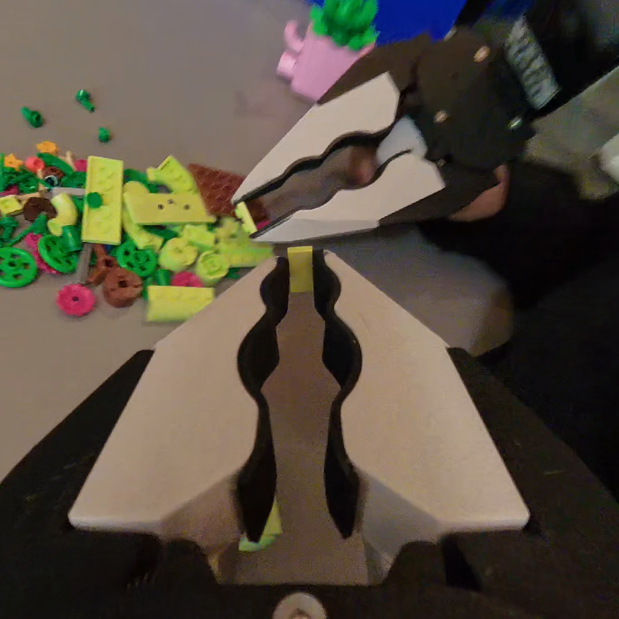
Between the spot at x=237, y=185 and the spot at x=538, y=438, the one closer to the camera is the spot at x=538, y=438.
The spot at x=388, y=264 has a depth from the camera of 33.0 centimeters.
In this image, the depth of the spot at x=256, y=274 is roughly 12.2 centimeters.
